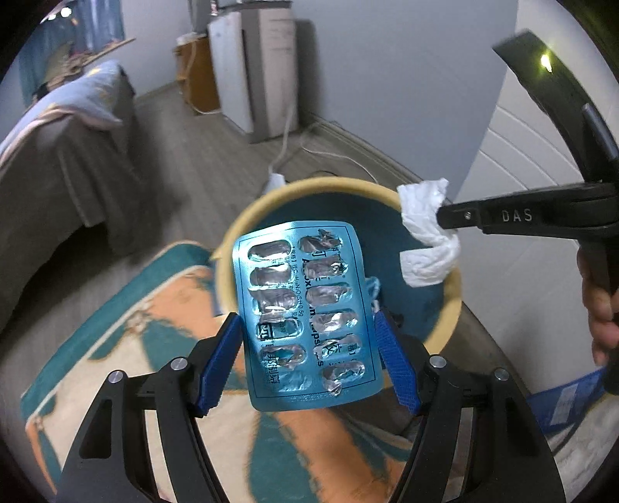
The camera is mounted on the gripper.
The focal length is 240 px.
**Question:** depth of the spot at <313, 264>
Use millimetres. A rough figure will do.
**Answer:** 119 millimeters.

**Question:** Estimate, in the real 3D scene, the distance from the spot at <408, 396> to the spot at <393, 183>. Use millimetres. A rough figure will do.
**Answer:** 741 millimeters.

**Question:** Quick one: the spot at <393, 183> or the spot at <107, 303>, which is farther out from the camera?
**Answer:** The spot at <393, 183>.

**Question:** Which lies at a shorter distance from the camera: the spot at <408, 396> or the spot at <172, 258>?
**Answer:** The spot at <408, 396>.

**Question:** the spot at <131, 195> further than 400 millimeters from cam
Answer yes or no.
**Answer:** Yes.

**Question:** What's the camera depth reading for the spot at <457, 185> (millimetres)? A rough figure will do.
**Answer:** 527 millimeters.

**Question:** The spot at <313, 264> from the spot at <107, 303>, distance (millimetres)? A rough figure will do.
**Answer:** 285 millimeters.

